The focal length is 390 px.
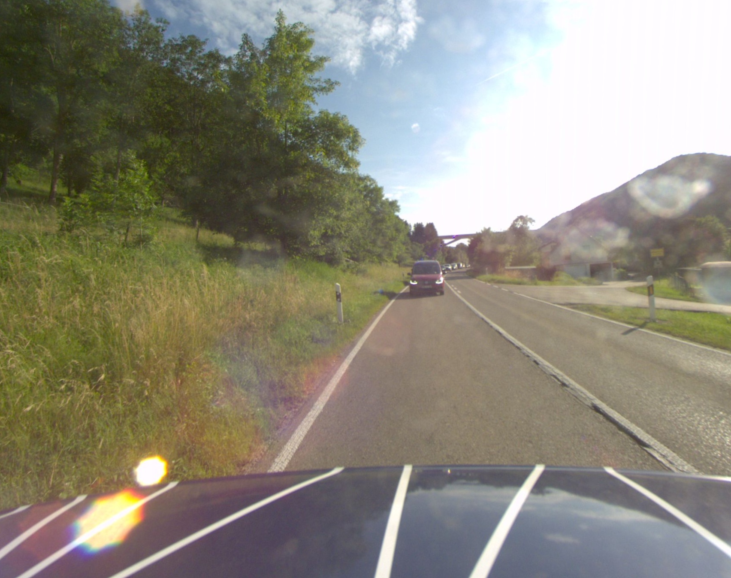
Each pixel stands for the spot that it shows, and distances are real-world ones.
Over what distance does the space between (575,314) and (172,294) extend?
420 inches

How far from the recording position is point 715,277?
58.9ft

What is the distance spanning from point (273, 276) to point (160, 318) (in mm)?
11272

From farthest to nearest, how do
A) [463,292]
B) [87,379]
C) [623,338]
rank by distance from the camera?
1. [463,292]
2. [623,338]
3. [87,379]

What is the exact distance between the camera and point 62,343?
18.2 ft

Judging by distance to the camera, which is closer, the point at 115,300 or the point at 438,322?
the point at 115,300

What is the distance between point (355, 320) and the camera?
1111 centimetres

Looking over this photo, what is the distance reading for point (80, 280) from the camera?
8319 millimetres

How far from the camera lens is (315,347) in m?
7.80

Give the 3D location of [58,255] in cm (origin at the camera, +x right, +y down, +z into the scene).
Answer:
(-637, -74, 899)

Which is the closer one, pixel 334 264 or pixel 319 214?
pixel 319 214

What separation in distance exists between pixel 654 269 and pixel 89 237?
76997 mm

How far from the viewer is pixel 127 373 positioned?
5.36 meters

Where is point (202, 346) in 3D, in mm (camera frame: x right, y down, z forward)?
(-2467, 871, 6431)

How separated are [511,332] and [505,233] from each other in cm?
4112

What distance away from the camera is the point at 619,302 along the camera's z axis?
15215 millimetres

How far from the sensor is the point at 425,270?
22.1 metres

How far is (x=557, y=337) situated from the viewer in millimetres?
8108

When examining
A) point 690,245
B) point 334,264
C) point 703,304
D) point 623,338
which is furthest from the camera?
point 690,245

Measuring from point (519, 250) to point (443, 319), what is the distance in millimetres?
41749

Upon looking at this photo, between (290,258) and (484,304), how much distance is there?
11.0 meters

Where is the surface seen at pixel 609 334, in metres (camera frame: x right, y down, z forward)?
(5.32, 1.00, 7.98)
